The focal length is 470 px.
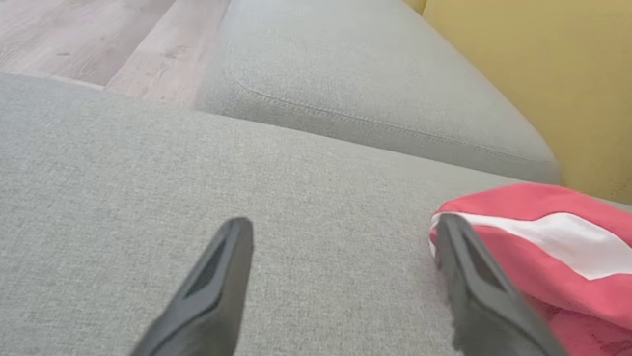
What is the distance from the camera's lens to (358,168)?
414 mm

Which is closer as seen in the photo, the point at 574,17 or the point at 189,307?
the point at 189,307

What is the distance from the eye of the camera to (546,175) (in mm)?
715

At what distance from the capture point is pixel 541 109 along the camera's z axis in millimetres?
853

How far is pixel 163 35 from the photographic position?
5.412ft

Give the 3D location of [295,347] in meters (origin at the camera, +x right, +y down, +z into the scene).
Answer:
(-0.010, 0.084, 0.231)

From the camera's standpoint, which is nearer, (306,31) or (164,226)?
(164,226)

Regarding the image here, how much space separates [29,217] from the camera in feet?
0.87

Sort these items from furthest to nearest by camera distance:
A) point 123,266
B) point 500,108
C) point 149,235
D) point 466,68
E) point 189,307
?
1. point 466,68
2. point 500,108
3. point 149,235
4. point 123,266
5. point 189,307

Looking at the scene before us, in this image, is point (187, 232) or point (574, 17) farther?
point (574, 17)

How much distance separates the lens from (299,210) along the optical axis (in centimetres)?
32.6

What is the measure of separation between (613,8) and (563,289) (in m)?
0.71

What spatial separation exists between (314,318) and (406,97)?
49.7cm

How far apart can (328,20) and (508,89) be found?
0.40m

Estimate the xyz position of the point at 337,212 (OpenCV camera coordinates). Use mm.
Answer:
(15, 25, 335)

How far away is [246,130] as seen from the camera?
438mm

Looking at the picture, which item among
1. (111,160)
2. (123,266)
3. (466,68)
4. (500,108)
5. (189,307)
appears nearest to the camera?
(189,307)

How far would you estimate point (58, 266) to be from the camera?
0.784 feet

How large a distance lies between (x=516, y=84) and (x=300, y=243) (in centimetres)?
81.5

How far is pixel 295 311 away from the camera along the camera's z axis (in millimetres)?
249

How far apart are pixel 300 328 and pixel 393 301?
0.06m

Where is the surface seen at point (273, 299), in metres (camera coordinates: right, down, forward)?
(-0.023, 0.065, 0.252)

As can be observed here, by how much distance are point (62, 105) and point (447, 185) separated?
33.5 cm
